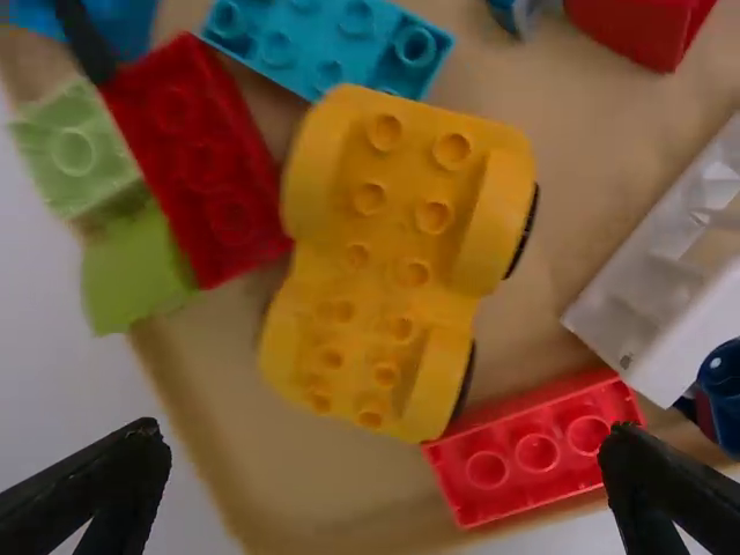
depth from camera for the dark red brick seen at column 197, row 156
5.0in.

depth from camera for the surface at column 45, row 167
5.3in.

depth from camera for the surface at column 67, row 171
5.2in.

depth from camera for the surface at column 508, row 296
5.6in.

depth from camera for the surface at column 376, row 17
4.5in.

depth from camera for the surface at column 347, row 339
5.0in.

